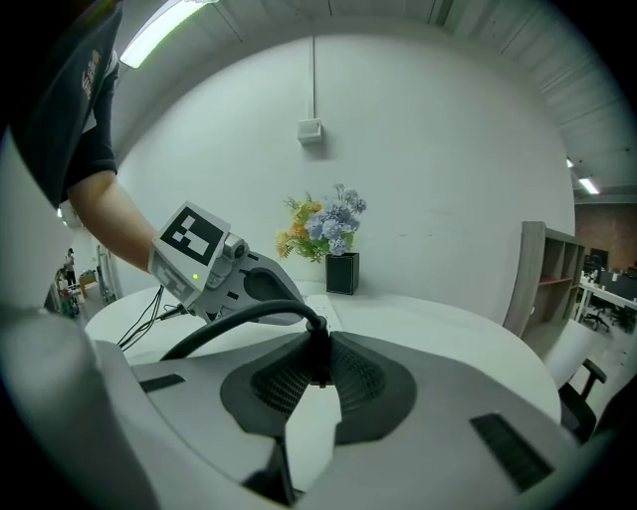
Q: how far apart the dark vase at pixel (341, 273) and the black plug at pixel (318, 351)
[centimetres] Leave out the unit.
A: 35.8
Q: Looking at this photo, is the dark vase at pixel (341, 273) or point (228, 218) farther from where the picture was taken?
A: point (228, 218)
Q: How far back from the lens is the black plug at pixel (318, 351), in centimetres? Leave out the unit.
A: 10.2
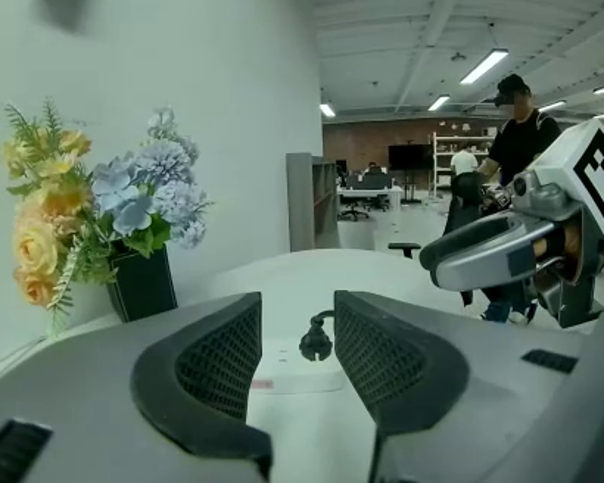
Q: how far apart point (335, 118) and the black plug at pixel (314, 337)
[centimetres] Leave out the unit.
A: 455.9
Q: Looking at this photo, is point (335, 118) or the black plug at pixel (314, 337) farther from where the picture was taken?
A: point (335, 118)
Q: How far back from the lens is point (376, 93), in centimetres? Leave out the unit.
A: 358.4
